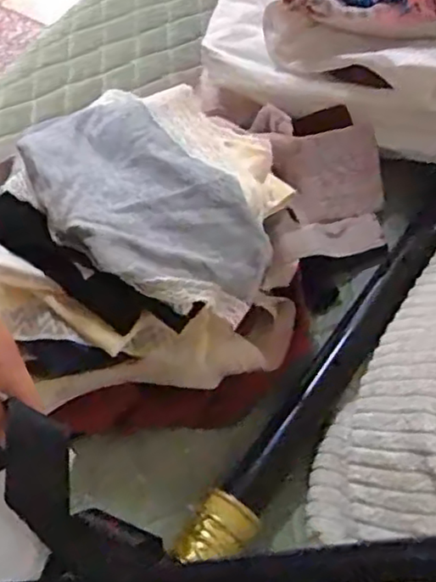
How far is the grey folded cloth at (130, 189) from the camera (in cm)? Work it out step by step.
Edges: (55, 120), (250, 303)
Actual size ≈ 17.0 cm
Size in the image = √((250 - 55)² + (303 - 120)²) = 267 px
Focal length ≈ 650 px
Distance from the camera = focal length · actual size / size in the image = 650 · 17.0 / 267 = 41.4 cm
